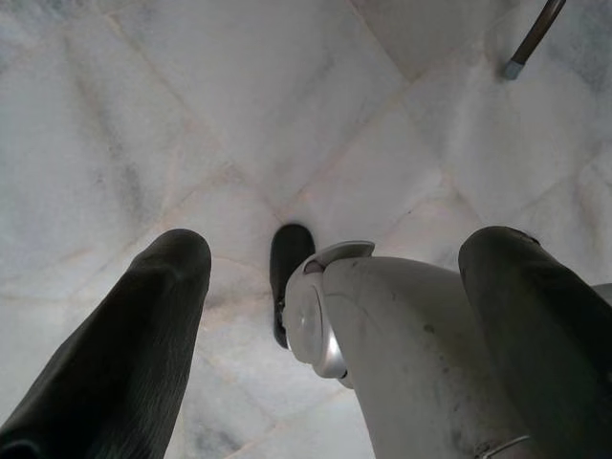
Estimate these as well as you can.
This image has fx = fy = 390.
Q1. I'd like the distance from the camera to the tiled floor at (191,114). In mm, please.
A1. 566 millimetres

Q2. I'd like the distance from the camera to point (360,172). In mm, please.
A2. 596 millimetres

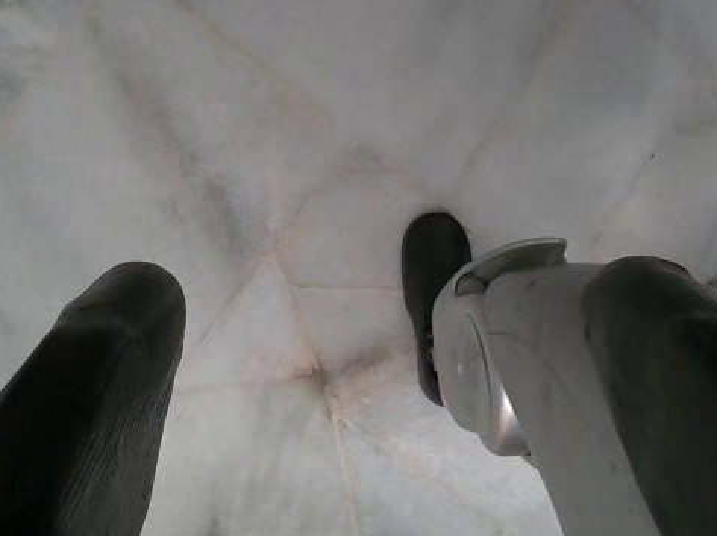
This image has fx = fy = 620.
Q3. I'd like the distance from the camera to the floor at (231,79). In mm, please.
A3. 591 millimetres

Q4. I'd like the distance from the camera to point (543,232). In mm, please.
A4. 605 millimetres

